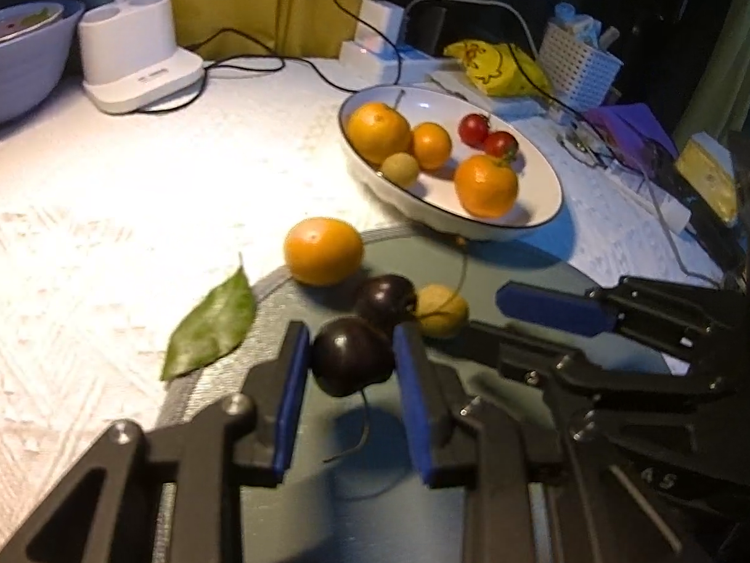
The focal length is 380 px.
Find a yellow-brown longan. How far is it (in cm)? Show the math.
Position in the image: (441, 309)
Edges: (436, 338), (446, 286)
Apparent size = √((446 - 436)² + (338 - 286)²) = 53 px
Physical size ≈ 2.4 cm
Distance = focal length · physical size / apparent size = 380 · 2.4 / 53 = 17.2 cm
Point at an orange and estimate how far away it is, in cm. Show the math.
Position in the image: (323, 251)
Edges: (283, 251), (363, 251)
Apparent size = 363 - 283 = 80 px
Physical size ≈ 3.7 cm
Distance = focal length · physical size / apparent size = 380 · 3.7 / 80 = 17.6 cm
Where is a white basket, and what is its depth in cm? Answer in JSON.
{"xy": [577, 61], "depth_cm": 40.6}
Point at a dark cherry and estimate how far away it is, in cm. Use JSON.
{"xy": [352, 357], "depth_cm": 11.2}
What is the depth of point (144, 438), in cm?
6.6
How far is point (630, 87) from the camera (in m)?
0.781
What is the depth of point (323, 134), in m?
0.286
